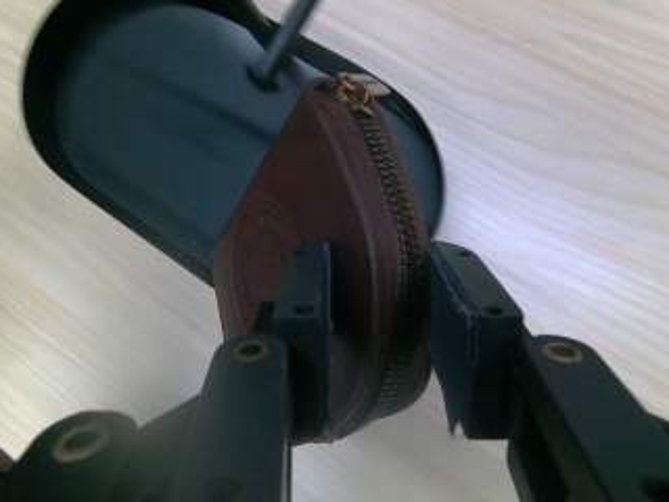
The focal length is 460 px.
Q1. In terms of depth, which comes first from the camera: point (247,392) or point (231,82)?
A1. point (247,392)

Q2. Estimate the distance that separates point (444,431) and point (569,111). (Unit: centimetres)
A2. 20.0

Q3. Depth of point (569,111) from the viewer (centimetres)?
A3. 26.1

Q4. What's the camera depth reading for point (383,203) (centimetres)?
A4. 10.3

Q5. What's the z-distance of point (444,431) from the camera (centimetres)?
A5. 26.5

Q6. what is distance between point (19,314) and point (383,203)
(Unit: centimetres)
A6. 32.8

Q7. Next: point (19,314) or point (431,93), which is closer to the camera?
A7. point (431,93)

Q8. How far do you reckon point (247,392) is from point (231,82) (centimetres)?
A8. 28.0

